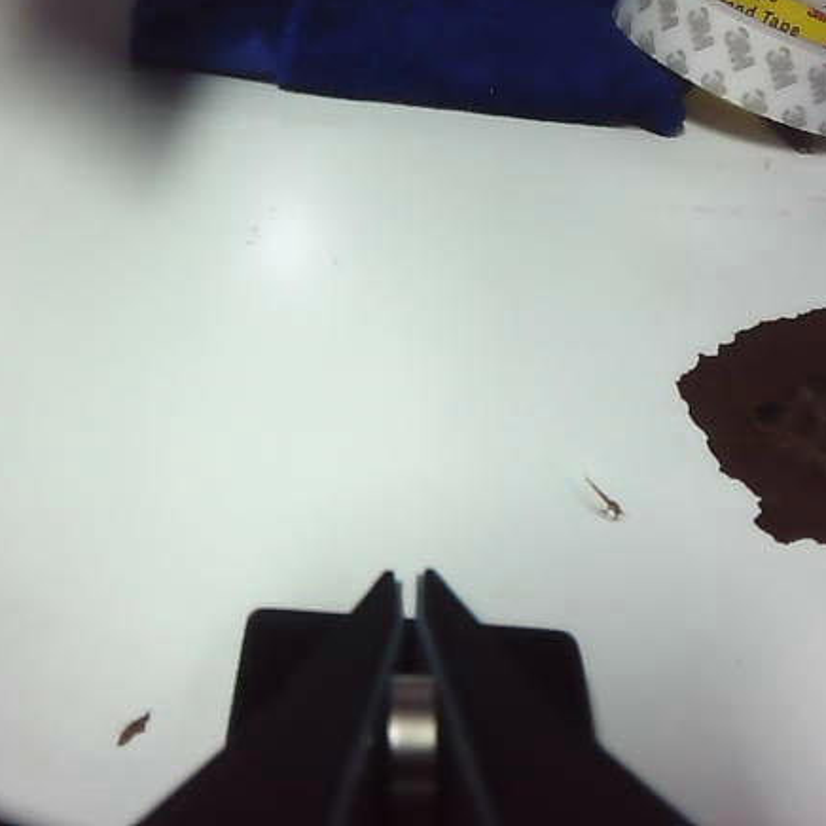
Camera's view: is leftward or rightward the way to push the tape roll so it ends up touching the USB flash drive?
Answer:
Leftward
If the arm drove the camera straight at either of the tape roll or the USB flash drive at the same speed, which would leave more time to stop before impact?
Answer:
The tape roll
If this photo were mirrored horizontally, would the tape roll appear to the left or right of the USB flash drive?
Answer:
Left
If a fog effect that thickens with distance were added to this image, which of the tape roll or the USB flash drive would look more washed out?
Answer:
The tape roll
